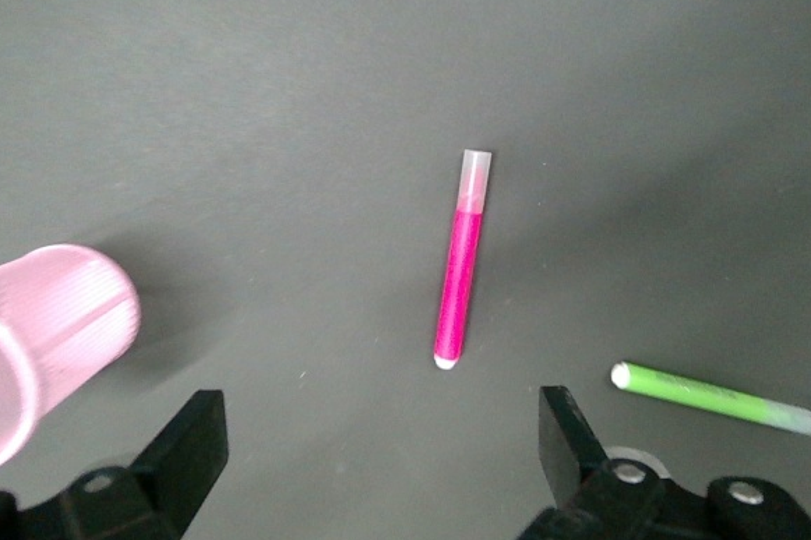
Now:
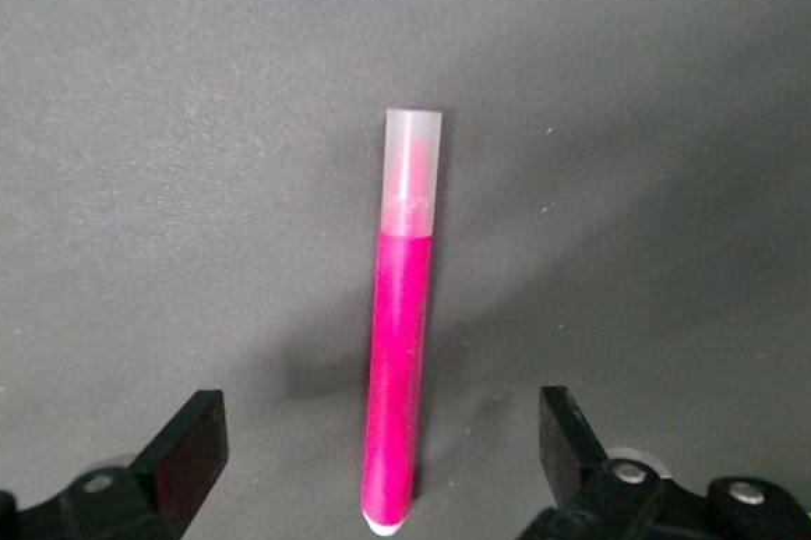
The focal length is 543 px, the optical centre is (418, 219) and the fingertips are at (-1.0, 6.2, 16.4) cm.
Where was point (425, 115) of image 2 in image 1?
[484, 154]
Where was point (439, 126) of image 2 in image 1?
[490, 159]
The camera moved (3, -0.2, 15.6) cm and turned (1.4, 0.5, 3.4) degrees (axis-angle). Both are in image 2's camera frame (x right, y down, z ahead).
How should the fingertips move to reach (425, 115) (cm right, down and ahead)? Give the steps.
Same point in image 1: (484, 154)
Lens distortion: small
Corrected for the turn = (484, 154) rotated by (-1.4, -0.5, -3.4) degrees = (475, 164)
Disparity in x = 475 - 425 = 50 px
Pixels from centre = 475 - 418 = 57 px
Depth = (focal length · move right - pixels from centre · move ahead) / disparity = (543 · 3 - 57 · 15.6) / 50 = (1629 - 889.2) / 50 = 739.8 / 50 = 14.8 cm
Right of the camera = (x - centre x) · depth / focal length = (425 - 418) · 14.8 / 543 = 0.2 cm
Down from the camera = (y - centre y) · depth / focal length = (115 - 219) · 14.8 / 543 = -2.8 cm
Offset = (right, down, depth) - fingertips = (0.2, -2.8, 14.8) - (-1.0, 6.2, 16.4) = (1.2, -9.0, -1.6) cm
If I closed now, would that point be between the fingertips? no
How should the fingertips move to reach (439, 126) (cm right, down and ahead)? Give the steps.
Same point in image 1: (490, 159)
Lens distortion: small
Corrected for the turn = (490, 159) rotated by (-1.4, -0.5, -3.4) degrees = (482, 168)
Disparity in x = 482 - 439 = 43 px
Pixels from centre = 482 - 418 = 64 px
Depth = (focal length · move right - pixels from centre · move ahead) / disparity = (543 · 3 - 64 · 15.6) / 43 = (1629 - 998.4) / 43 = 630.6 / 43 = 14.7 cm
Right of the camera = (x - centre x) · depth / focal length = (439 - 418) · 14.7 / 543 = 0.6 cm
Down from the camera = (y - centre y) · depth / focal length = (126 - 219) · 14.7 / 543 = -2.5 cm
Offset = (right, down, depth) - fingertips = (0.6, -2.5, 14.7) - (-1.0, 6.2, 16.4) = (1.6, -8.7, -1.7) cm
If I closed now, would that point be between the fingertips? no
